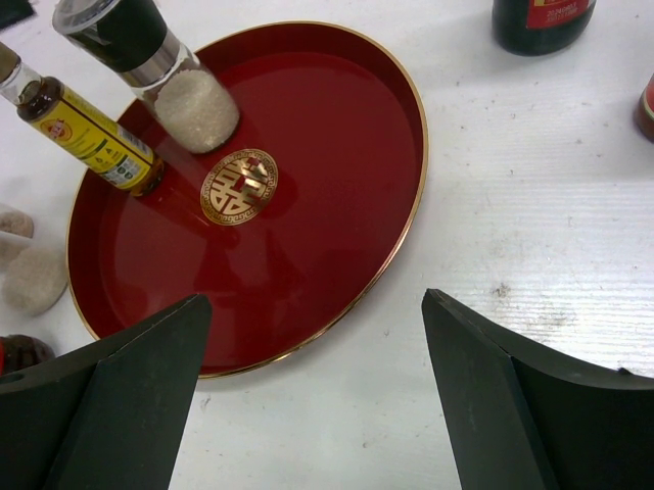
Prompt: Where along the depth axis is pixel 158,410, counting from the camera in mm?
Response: Approximately 104mm.

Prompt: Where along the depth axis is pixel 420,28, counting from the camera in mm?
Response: Approximately 329mm.

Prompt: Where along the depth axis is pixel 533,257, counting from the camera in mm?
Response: Approximately 232mm.

